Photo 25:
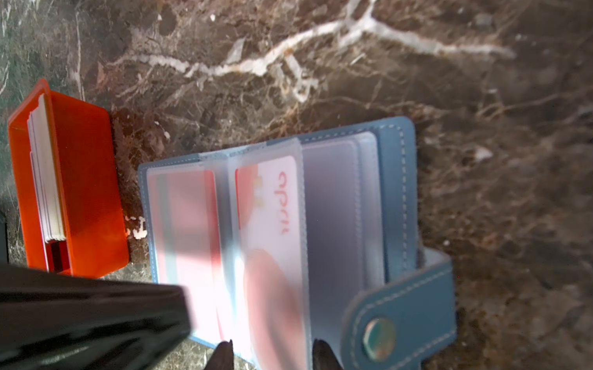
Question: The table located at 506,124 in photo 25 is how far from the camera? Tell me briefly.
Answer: Estimated at 8.5 centimetres.

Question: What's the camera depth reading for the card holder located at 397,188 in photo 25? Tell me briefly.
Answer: That's 9.2 centimetres.

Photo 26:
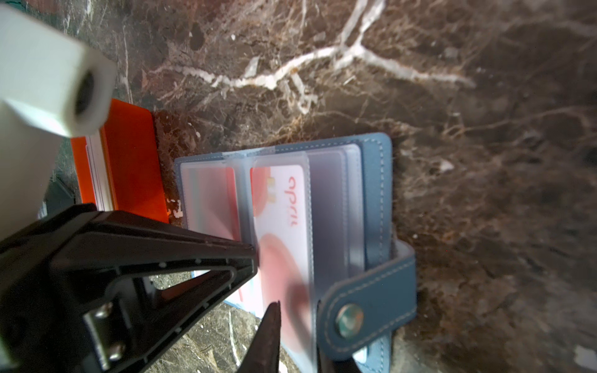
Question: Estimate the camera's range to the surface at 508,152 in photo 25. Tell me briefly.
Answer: 8.5 centimetres.

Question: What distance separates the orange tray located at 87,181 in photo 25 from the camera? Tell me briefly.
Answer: Roughly 16.4 centimetres from the viewpoint.

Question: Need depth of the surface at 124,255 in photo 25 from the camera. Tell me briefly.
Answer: The depth is 18.2 centimetres.

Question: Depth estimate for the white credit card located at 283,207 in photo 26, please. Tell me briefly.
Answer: 9.6 centimetres or so.

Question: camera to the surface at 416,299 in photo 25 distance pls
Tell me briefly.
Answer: Looks like 6.9 centimetres.

